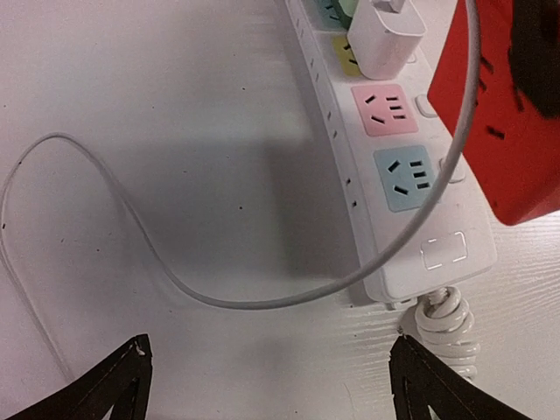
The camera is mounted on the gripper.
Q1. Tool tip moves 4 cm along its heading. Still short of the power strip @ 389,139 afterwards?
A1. yes

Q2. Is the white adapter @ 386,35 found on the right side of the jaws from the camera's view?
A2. yes

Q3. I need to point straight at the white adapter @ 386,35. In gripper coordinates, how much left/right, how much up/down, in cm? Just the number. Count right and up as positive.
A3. 5.7, 11.0

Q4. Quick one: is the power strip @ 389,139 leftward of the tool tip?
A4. no

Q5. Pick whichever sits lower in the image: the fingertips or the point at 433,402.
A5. the point at 433,402

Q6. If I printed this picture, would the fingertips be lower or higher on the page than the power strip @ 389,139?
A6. lower

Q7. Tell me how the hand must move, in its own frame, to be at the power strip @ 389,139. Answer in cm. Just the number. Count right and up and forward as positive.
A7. 6.4, 5.5, 9.0

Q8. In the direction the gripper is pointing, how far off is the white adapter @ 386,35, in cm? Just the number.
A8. 8.7

